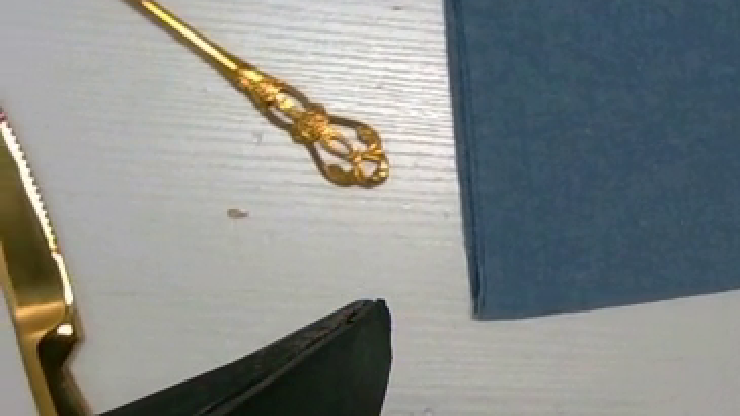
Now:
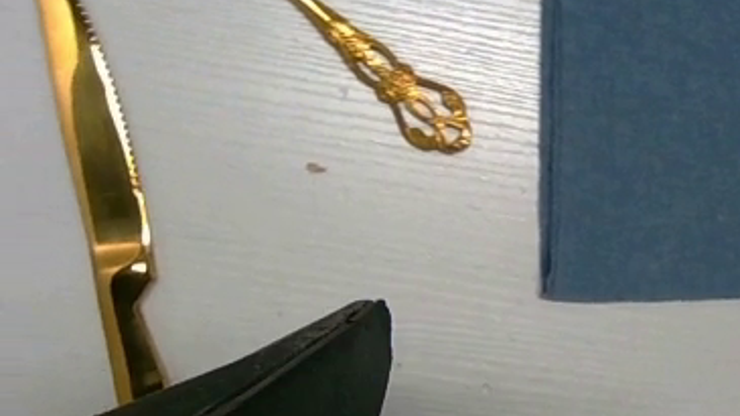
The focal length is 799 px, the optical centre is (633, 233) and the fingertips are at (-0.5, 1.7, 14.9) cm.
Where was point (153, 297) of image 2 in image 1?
[82, 357]
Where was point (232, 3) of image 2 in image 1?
[137, 60]
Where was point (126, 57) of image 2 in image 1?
[33, 124]
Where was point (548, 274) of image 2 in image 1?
[478, 295]
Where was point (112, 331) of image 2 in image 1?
[42, 395]
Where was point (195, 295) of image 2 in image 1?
[124, 351]
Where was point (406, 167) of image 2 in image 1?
[327, 204]
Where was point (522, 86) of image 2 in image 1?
[435, 115]
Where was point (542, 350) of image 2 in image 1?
[480, 368]
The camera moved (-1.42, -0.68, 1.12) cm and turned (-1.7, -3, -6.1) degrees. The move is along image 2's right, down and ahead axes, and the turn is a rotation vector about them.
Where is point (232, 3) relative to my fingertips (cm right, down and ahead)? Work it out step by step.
In image 1: (137, 60)
Lens distortion: small, but there's too little parallax to triangulate reliably
Depth: about 28.2 cm
Right of the camera: about -14.3 cm
Down from the camera: about -8.2 cm
Offset = (right, down, depth) - fingertips = (-14.3, -8.2, 28.2) - (-0.5, 1.7, 14.9) = (-13.8, -9.9, 13.3) cm
Between the fingers? no
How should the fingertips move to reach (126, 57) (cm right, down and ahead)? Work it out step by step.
In image 1: (33, 124)
Lens distortion: too large to triangulate
Depth: about 27.3 cm
Right of the camera: about -17.6 cm
Down from the camera: about -6.1 cm
Offset = (right, down, depth) - fingertips = (-17.6, -6.1, 27.3) - (-0.5, 1.7, 14.9) = (-17.1, -7.8, 12.4) cm
Between the fingers? no
